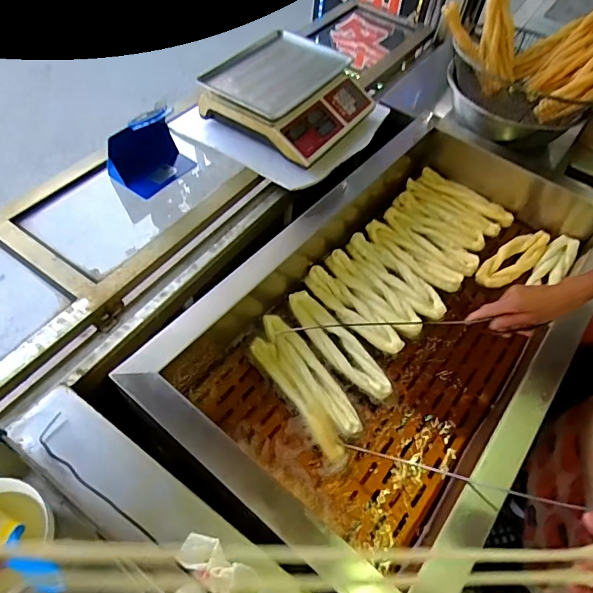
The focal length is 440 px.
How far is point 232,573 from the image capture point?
55.3 centimetres

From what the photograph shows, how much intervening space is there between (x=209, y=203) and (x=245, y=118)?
0.21 m

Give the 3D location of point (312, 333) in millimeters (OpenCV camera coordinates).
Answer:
(32, 73, 885)

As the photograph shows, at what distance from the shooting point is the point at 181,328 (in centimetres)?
75.1

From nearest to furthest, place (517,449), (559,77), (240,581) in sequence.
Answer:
(240,581)
(517,449)
(559,77)

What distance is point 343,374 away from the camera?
841mm

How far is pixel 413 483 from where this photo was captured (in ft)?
2.49

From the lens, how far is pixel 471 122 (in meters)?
1.10

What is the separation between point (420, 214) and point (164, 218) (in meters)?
0.64

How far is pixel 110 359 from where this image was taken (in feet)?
2.55

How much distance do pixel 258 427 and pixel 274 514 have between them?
21.3 centimetres

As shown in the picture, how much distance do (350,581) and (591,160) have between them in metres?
1.12

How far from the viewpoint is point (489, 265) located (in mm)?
1016

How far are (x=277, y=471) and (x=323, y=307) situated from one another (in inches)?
13.30

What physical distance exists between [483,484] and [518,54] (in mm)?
1171

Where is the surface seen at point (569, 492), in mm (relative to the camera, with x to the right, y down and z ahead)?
(467, 336, 761)

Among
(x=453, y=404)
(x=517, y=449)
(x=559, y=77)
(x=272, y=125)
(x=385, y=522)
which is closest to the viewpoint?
(x=517, y=449)

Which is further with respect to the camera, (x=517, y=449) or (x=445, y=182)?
(x=445, y=182)

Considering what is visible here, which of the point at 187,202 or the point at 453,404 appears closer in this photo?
the point at 453,404

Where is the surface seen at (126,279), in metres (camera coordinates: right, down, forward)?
(-0.315, -0.031, 0.822)

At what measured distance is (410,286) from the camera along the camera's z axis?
3.155 feet

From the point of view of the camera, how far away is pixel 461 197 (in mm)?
1114

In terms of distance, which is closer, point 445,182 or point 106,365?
point 106,365
